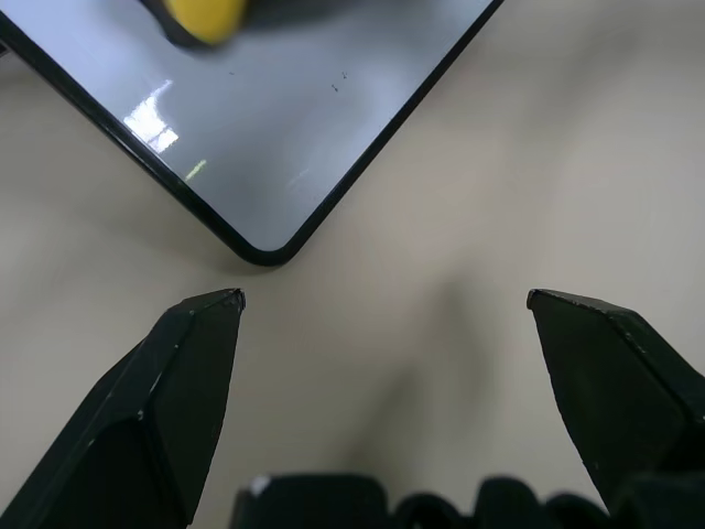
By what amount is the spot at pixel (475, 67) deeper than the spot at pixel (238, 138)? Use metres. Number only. 0.058
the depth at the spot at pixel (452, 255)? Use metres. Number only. 0.164
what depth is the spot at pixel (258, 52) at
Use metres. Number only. 0.148
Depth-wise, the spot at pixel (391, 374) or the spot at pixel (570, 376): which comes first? spot at pixel (570, 376)
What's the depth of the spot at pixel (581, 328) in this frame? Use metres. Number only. 0.083
